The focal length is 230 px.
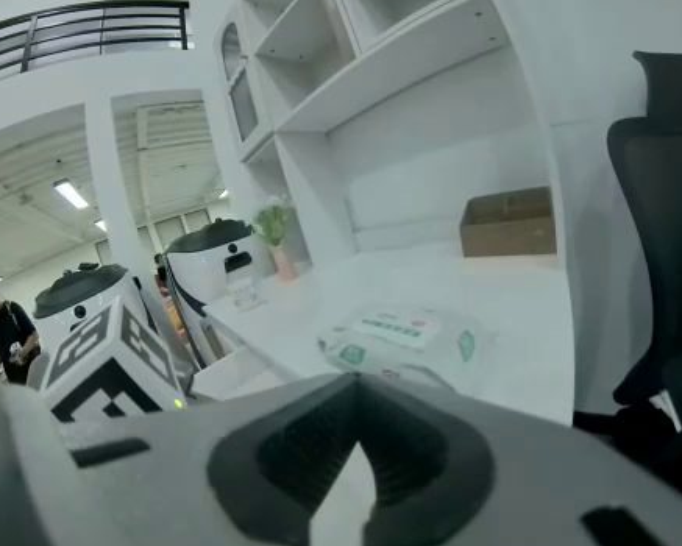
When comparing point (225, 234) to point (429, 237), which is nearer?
point (429, 237)

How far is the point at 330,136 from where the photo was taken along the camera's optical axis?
0.83 meters

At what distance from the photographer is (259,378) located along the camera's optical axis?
52.8 cm

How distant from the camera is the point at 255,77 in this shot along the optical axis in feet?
2.11

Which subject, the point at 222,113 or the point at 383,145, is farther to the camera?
the point at 222,113

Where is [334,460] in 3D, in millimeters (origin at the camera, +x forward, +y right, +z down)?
(91, -5, 84)

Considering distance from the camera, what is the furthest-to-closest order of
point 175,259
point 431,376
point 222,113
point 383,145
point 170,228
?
point 170,228, point 222,113, point 175,259, point 383,145, point 431,376

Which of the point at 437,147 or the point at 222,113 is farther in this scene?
the point at 222,113

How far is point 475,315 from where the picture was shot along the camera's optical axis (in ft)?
0.95

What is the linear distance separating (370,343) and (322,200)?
684 mm

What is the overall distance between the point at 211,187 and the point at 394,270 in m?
4.66

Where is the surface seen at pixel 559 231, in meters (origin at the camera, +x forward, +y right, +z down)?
(0.292, 0.359, -0.066)

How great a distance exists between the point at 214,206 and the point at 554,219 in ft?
16.76

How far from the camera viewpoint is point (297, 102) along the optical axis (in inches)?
29.15

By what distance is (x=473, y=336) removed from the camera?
0.21 metres

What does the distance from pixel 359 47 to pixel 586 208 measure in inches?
25.62

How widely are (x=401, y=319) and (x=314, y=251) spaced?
0.57 meters

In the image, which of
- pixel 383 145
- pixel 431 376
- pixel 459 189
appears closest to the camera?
pixel 431 376

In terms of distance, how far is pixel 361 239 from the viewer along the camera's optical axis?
0.91 m

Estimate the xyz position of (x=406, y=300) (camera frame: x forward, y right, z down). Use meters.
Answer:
(0.406, 0.115, 0.049)

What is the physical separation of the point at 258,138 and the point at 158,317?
1385 millimetres

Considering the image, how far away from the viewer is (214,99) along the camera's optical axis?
139.9 centimetres

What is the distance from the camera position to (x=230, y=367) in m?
0.50
